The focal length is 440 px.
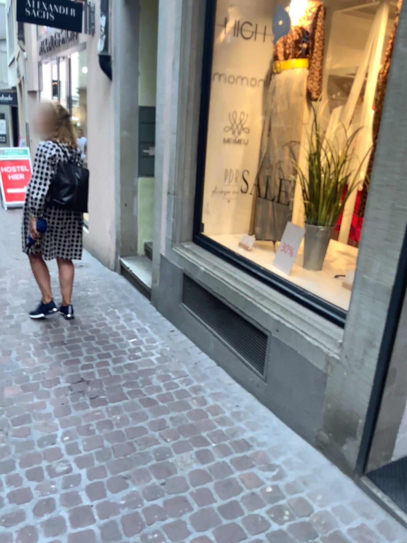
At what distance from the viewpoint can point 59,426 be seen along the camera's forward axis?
2223 millimetres

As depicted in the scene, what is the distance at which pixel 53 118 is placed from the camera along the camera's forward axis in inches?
123

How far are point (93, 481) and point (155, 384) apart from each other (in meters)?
0.84

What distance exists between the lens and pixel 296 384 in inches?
85.6

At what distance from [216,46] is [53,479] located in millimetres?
2834

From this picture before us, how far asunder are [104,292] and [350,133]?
100 inches

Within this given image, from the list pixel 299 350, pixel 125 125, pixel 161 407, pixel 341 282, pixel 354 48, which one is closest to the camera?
pixel 299 350

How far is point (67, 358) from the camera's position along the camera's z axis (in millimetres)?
2922

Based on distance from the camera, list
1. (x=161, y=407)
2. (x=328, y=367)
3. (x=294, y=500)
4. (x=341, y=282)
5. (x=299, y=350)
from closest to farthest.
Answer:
(x=294, y=500) → (x=328, y=367) → (x=299, y=350) → (x=161, y=407) → (x=341, y=282)

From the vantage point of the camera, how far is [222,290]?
2.79m

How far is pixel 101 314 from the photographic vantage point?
12.1 feet

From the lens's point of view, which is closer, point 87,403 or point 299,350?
point 299,350

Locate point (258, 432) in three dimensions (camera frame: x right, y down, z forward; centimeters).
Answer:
(28, 82, 219)

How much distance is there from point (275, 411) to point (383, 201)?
128 cm

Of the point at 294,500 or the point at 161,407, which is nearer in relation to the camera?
the point at 294,500

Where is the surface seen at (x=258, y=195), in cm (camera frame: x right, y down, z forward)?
(40, -50, 318)

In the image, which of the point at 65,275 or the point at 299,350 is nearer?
the point at 299,350

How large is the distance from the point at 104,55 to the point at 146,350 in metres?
3.02

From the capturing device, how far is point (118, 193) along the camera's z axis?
4.61 meters

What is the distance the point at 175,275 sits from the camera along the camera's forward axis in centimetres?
339

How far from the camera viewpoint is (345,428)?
6.33 feet

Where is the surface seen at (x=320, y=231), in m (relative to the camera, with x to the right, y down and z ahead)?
(0.72, -0.21, 2.74)

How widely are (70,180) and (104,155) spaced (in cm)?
174
